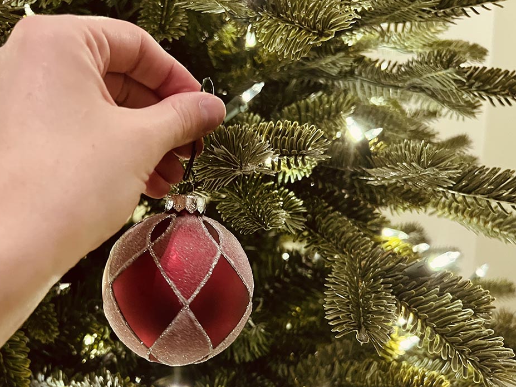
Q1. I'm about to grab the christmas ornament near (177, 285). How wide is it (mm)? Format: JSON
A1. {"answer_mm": 67}

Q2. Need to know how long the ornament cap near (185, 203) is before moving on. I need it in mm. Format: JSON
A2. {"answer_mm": 20}

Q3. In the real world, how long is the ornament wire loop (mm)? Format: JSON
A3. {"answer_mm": 55}

